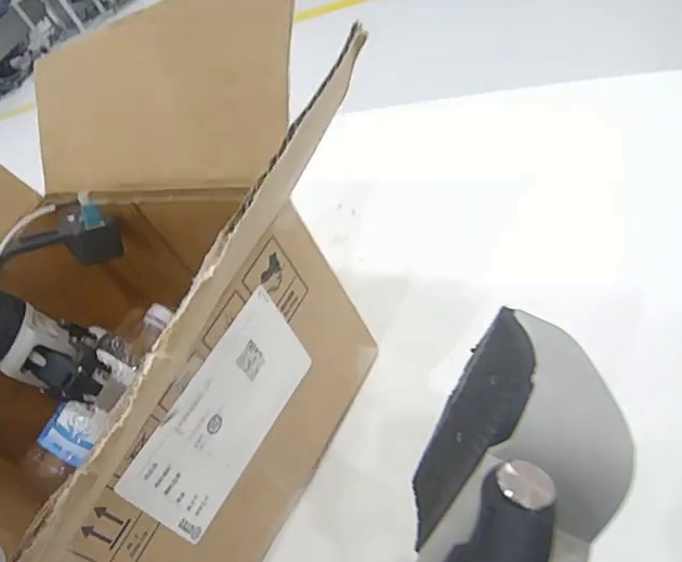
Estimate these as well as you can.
**Compare the depth of the point at column 554, row 475 and the point at column 658, row 123. Which is farther? Answer in a sentence.**
Between the point at column 554, row 475 and the point at column 658, row 123, the object deeper in the scene is the point at column 658, row 123.

**How far from the camera would you say the point at column 526, row 221 is? Answer in a sentence.**
The camera is separated from the point at column 526, row 221 by 42.2 centimetres.

**Distance, the point at column 658, row 123 to the point at column 417, row 208? Answer in a sentence.**
The real-world distance between the point at column 658, row 123 and the point at column 417, row 208 is approximately 18.2 centimetres.

